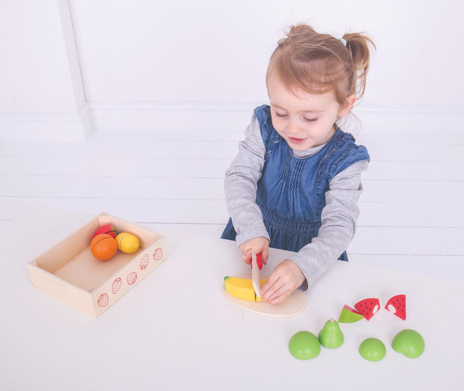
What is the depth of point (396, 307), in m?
0.760
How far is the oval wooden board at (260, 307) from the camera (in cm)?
77.4
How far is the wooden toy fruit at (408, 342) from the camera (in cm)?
68.5
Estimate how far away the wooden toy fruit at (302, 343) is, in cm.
67.7
